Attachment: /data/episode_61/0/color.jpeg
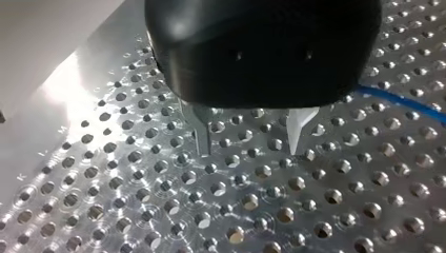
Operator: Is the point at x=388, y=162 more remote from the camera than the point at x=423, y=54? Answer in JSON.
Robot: {"estimate": false}
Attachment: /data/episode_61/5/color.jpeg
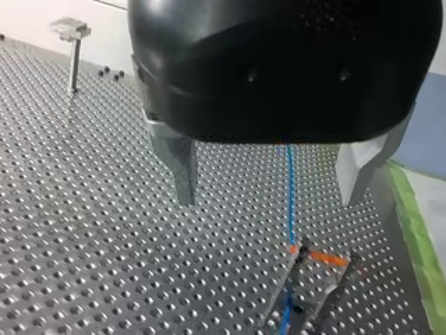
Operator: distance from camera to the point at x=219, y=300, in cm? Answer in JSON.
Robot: {"estimate_cm": 38.7}
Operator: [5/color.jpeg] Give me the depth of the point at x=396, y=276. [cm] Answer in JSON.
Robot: {"estimate_cm": 49.2}
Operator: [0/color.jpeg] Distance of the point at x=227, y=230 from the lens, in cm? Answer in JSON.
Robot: {"estimate_cm": 17.2}
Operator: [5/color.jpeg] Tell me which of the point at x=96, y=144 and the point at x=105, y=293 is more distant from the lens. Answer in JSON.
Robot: {"estimate": "point at x=96, y=144"}
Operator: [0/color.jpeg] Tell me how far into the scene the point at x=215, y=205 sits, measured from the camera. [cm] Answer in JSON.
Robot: {"estimate_cm": 18.2}
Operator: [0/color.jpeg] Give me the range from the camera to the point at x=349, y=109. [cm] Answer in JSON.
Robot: {"estimate_cm": 20.7}
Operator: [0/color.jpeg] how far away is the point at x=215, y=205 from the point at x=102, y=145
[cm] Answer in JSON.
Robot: {"estimate_cm": 9.1}
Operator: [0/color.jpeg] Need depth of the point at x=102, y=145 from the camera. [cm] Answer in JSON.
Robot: {"estimate_cm": 21.6}
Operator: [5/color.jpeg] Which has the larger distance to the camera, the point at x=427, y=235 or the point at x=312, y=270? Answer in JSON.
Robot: {"estimate": "point at x=427, y=235"}
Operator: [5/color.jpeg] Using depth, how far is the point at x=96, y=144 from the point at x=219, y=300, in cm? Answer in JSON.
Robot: {"estimate_cm": 29.7}
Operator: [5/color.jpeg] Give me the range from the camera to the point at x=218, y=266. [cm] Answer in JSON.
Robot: {"estimate_cm": 43.0}
